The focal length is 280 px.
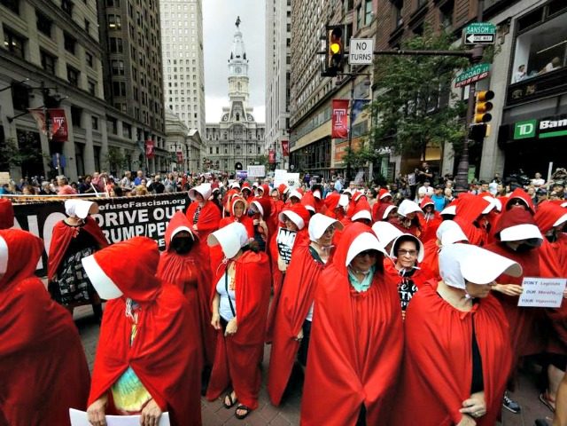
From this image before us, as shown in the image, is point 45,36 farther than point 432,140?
Yes

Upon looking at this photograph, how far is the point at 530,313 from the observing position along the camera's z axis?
9.75 ft

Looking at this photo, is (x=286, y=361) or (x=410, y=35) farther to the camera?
(x=410, y=35)

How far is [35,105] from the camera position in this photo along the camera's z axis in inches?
899

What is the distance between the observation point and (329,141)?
1556 inches

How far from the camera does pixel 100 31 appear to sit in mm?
44562

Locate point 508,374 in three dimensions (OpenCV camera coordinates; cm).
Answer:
(168, 120, 206)

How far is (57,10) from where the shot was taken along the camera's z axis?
2600cm

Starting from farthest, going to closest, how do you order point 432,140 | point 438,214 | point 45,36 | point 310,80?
point 310,80 > point 45,36 > point 432,140 > point 438,214

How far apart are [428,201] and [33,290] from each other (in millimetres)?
7623

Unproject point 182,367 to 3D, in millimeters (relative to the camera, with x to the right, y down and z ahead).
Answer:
(-792, 1207, 2150)

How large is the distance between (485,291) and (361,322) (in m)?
0.93

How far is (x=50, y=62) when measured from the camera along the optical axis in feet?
85.6

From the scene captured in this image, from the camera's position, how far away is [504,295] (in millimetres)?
2877

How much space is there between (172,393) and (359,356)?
1499 mm

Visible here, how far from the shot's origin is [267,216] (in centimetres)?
741

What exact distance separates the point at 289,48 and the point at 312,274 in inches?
3534

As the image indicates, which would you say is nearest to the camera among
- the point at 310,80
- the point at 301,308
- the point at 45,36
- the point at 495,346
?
the point at 495,346

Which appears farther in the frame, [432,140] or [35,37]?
[35,37]

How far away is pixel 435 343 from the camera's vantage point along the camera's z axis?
2.07 meters

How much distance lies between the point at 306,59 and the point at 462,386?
58.2 m

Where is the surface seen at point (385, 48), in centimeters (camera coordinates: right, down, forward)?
(926, -1488, 2494)

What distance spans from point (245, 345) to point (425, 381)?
1.89 metres
